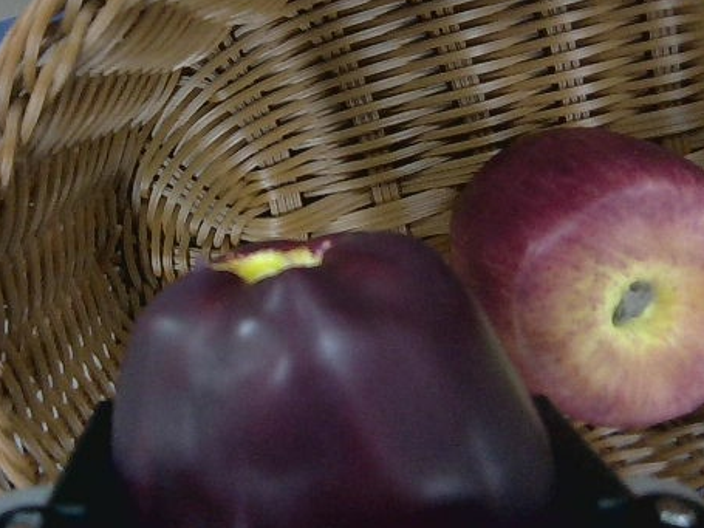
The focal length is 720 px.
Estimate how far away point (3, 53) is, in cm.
16.4
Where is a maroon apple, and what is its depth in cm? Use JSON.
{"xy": [319, 386], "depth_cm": 11.3}
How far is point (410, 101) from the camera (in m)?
0.231
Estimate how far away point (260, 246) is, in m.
0.144
